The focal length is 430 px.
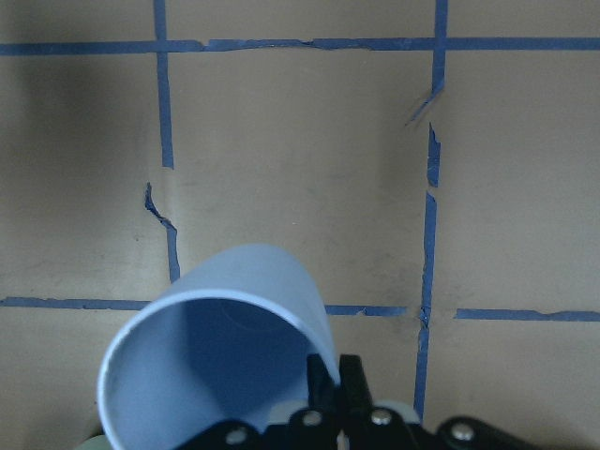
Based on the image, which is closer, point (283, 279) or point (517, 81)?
point (283, 279)

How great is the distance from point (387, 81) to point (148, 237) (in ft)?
0.847

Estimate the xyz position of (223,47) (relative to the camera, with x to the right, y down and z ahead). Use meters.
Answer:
(-0.070, -0.149, 0.368)

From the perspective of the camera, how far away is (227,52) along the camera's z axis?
369mm

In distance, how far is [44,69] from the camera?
0.380 m

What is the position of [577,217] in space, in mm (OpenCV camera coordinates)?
(240, -4, 381)

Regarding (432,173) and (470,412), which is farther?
(470,412)

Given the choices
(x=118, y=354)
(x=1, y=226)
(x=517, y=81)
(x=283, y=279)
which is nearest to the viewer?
(x=118, y=354)

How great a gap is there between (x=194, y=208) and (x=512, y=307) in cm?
30.8

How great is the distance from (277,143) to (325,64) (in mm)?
78

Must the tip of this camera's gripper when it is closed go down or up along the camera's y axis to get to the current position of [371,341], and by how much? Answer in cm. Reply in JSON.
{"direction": "down", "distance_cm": 5.5}

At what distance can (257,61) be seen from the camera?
0.369 meters

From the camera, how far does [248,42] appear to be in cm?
36.6

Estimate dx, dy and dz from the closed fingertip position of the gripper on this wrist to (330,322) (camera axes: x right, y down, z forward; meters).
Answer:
(0.013, 0.036, 0.254)

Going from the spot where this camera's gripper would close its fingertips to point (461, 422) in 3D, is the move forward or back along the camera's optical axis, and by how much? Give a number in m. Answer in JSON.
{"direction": "back", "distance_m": 0.053}

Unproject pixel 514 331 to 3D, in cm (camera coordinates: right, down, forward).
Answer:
(19.6, 10.3, 40.6)

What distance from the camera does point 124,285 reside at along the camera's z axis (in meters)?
0.418

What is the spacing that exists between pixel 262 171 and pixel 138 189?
11.6 cm

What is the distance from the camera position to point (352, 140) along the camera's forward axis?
14.89 inches

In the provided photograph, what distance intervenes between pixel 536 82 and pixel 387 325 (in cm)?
25.0

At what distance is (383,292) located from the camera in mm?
405

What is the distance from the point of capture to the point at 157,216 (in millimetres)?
401

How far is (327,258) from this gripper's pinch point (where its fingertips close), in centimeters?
24.3

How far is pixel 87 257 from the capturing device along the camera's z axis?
41.4 centimetres

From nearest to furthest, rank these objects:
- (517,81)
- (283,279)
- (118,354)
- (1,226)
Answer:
(118,354)
(283,279)
(517,81)
(1,226)

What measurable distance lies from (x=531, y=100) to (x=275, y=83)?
0.217 meters
